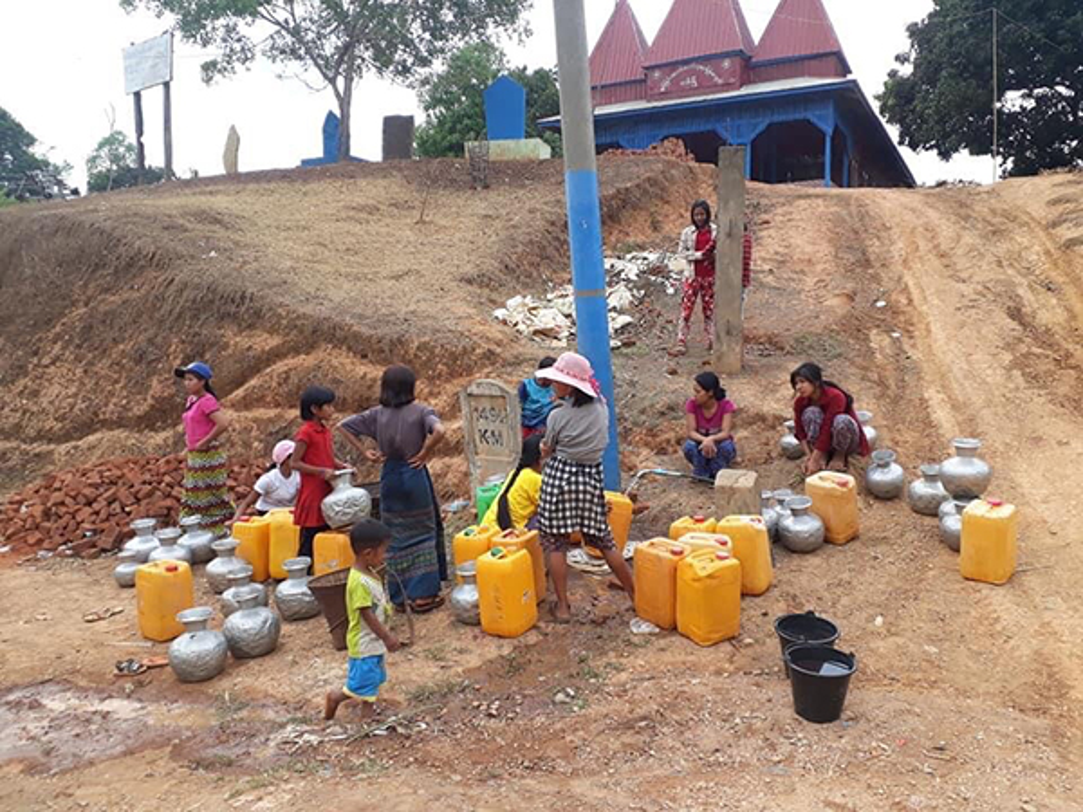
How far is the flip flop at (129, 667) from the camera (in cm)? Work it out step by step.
Edge pixels: (114, 667), (147, 667)
Physical size ~ 19.1 cm
Apparent size = 147 - 114 = 33 px
Focal length ~ 830 px
Distance = focal length * physical size / apparent size = 830 * 19.1 / 33 = 480.4 cm
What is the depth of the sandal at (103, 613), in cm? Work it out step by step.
Edge pixels: (83, 619), (124, 609)
Physical size ~ 29.6 cm
Apparent size = sqrt((124 - 83)**2 + (619 - 609)**2) = 42 px
Distance = focal length * physical size / apparent size = 830 * 29.6 / 42 = 585.0 cm
